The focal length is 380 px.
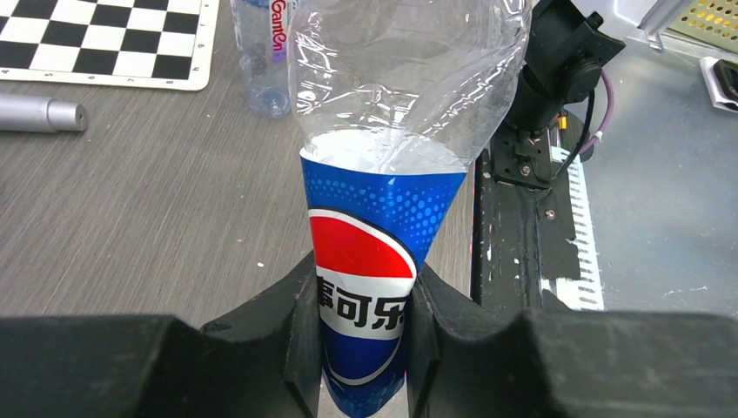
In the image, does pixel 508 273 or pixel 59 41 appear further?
pixel 59 41

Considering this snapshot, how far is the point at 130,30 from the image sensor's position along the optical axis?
42.1cm

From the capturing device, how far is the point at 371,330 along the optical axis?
0.337 ft

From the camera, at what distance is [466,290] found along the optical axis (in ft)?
1.144

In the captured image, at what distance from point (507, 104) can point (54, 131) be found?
1.317 feet

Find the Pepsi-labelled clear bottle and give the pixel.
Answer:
(383, 219)

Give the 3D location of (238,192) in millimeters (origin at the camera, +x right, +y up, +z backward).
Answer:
(-122, 17, -353)

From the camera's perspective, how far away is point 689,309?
0.381 m

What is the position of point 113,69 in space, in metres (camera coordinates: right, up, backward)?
(-0.268, 0.147, -0.390)

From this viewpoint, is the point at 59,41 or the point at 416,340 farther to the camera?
the point at 59,41

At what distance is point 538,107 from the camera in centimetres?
41.0

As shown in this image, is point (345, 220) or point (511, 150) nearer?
point (345, 220)

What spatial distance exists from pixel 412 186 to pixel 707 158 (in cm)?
60.9

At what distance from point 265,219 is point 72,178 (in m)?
0.172

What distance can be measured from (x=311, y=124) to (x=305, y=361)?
5.8 cm

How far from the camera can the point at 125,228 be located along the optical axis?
1.038 ft

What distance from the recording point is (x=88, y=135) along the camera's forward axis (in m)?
0.351

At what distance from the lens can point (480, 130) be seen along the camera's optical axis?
9.6cm
